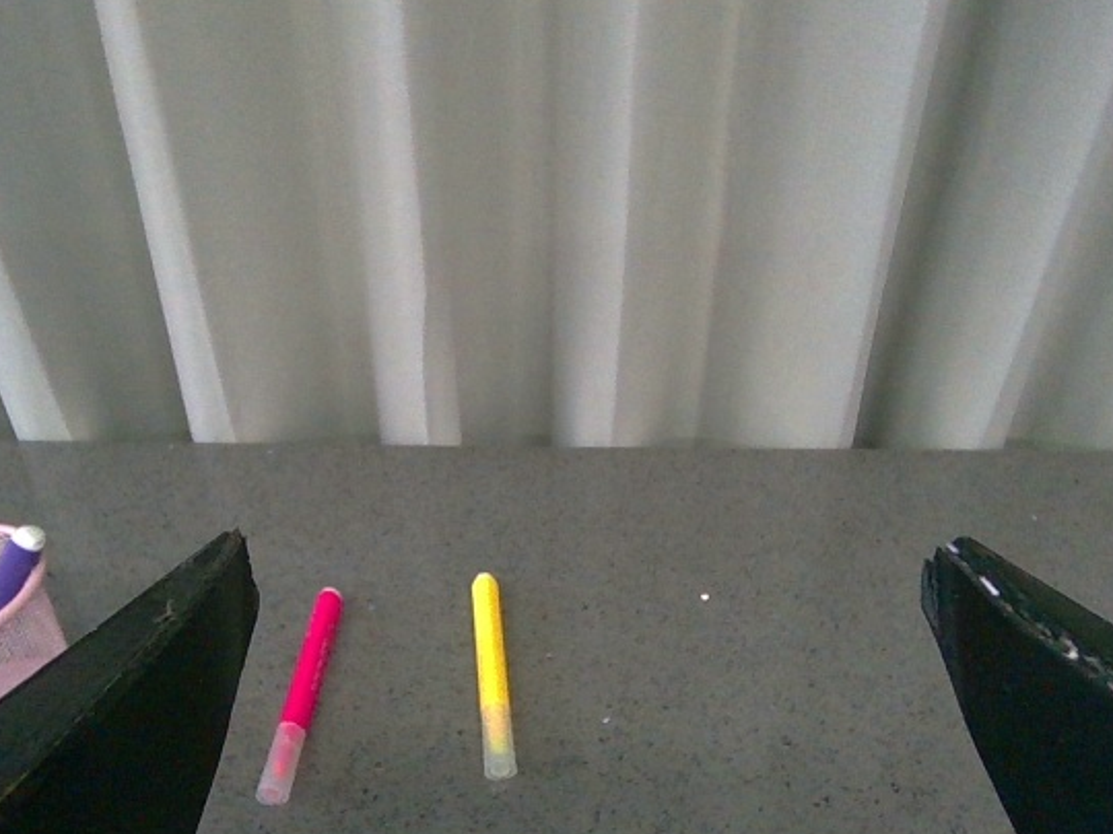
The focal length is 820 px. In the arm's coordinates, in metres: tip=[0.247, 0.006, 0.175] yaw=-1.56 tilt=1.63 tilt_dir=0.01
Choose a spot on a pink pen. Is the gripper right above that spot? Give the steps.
Pink pen: pixel (295, 717)
Where the gripper would land: below the image
Offset right in the image ≈ -0.125 m
Offset up in the image ≈ 0.212 m
Image right, in the arm's axes = (cos(yaw), sin(yaw)) = (cos(-1.56), sin(-1.56)) = (0.011, -1.000)
Image up, in the arm's axes = (-sin(yaw), cos(yaw)) = (1.000, 0.011)
Move = offset right · image right + offset up · image up = -0.125 · (0.011, -1.000) + 0.212 · (1.000, 0.011) = (0.211, 0.127) m
Target = tip + move = (0.247, 0.006) + (0.211, 0.127) = (0.458, 0.133) m
Distance to move = √(0.211² + 0.127²) = 0.246 m
Lined up (within 0.02 m)? 0.246 ≥ 0.02, so no
